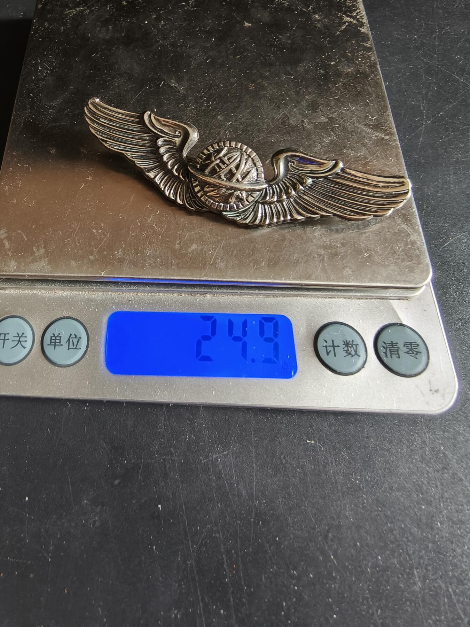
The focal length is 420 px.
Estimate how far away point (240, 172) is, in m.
0.092
